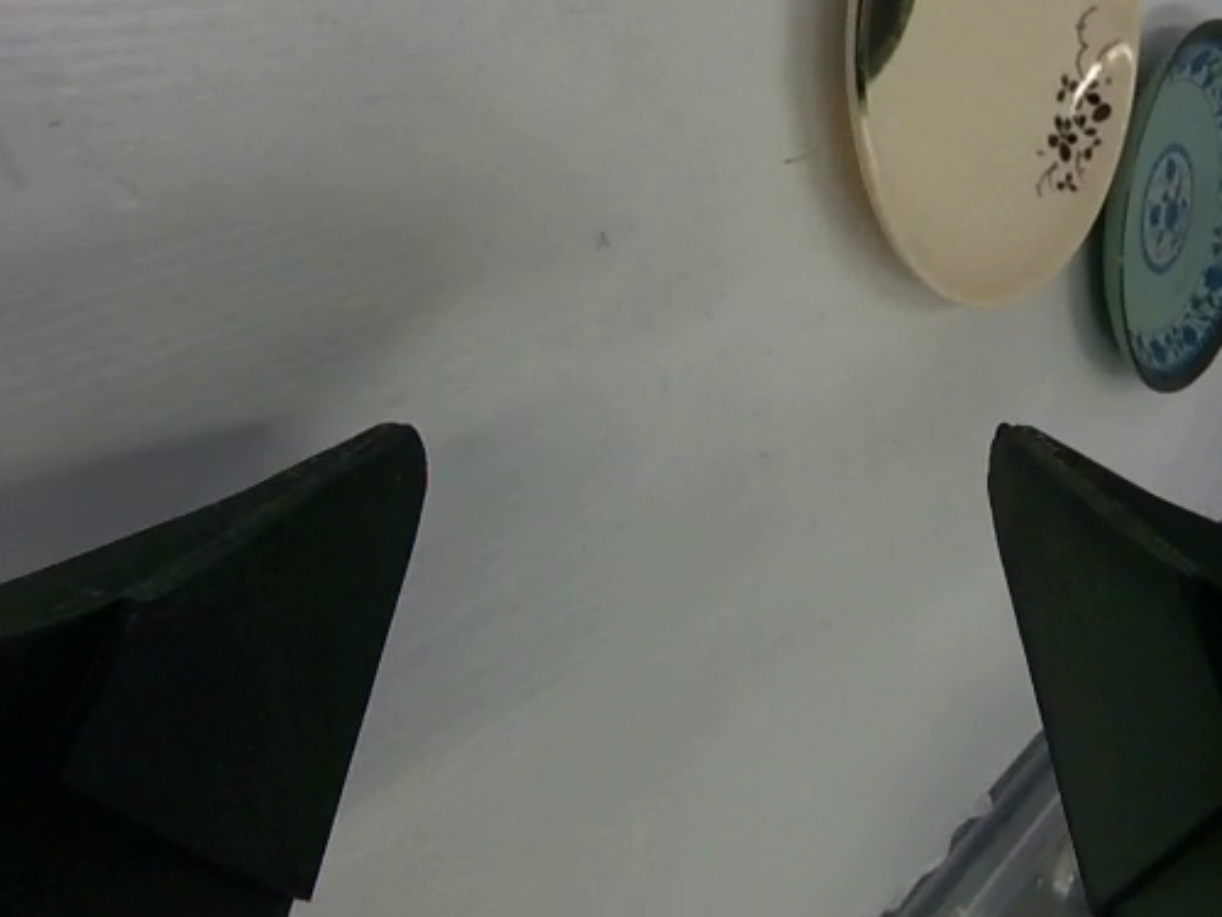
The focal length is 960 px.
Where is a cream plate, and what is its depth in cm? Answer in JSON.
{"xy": [995, 1], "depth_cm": 29.7}
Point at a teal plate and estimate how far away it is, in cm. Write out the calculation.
Pixel: (1186, 201)
Edge pixels: (1153, 386), (1217, 20)
Size in the image = √((1217 - 1153)² + (386 - 20)²) = 372 px
Physical size ≈ 15.6 cm
Distance from the camera = focal length × physical size / size in the image = 960 × 15.6 / 372 = 40.3 cm
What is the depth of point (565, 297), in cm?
20.4
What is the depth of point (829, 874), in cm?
32.0
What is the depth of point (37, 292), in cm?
13.8
